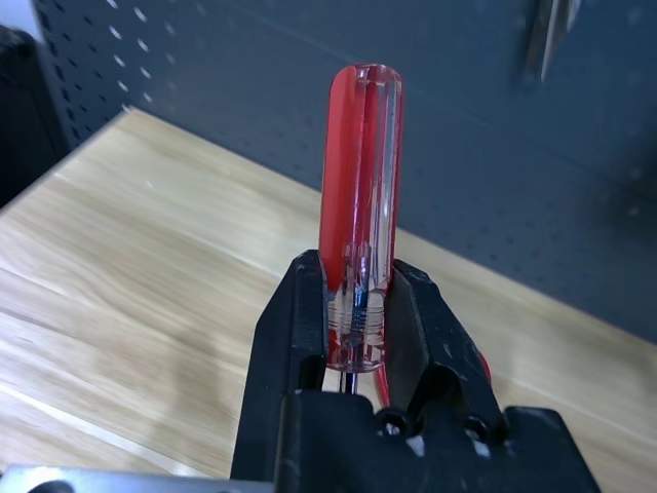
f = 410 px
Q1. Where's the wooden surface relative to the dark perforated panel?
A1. The wooden surface is next to the dark perforated panel, running along its bottom edge.

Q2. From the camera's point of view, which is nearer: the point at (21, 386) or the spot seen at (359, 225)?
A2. spot seen at (359, 225)

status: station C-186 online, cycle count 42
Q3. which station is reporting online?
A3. Station C-186 is reporting online.

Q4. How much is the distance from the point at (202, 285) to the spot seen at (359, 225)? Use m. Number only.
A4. 0.194

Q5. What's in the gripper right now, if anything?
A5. A red and clear handled screwdriver

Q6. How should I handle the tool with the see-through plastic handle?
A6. Keep a firm, even grip on the handle and keep the metal shaft clear of anything it could scratch or poke.

